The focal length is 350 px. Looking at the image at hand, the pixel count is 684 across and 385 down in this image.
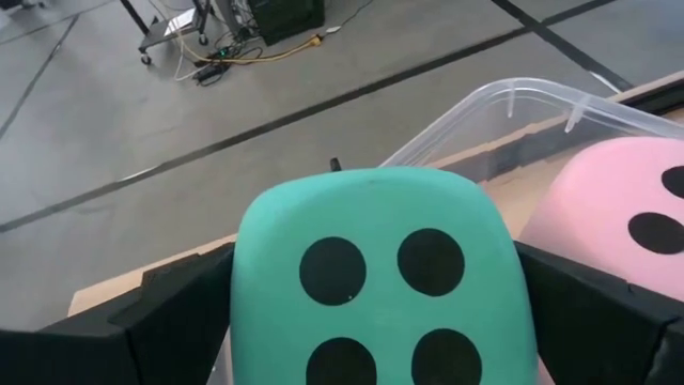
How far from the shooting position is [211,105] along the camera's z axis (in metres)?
2.224

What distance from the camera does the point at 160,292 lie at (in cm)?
7.0

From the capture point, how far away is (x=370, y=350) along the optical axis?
0.269 ft

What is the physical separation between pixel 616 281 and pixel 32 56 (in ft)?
16.615

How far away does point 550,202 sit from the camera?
140 mm

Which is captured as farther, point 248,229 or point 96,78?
point 96,78

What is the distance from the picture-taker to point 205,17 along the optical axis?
2804mm

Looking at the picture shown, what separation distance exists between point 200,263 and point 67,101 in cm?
352.5

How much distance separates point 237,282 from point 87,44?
4.496m

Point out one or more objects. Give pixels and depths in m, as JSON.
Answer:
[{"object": "cyan die", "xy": [379, 279], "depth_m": 0.086}]

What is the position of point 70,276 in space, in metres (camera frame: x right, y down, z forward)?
(-1.268, 0.372, 1.584)

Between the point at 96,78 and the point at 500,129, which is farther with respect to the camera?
the point at 96,78

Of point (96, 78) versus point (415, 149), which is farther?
point (96, 78)

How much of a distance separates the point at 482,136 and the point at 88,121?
299.8 centimetres

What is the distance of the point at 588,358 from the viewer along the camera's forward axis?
0.244ft

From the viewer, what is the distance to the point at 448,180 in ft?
0.304

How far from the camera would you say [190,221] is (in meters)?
1.623

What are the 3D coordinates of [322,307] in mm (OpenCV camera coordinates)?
(-5, 27, 84)
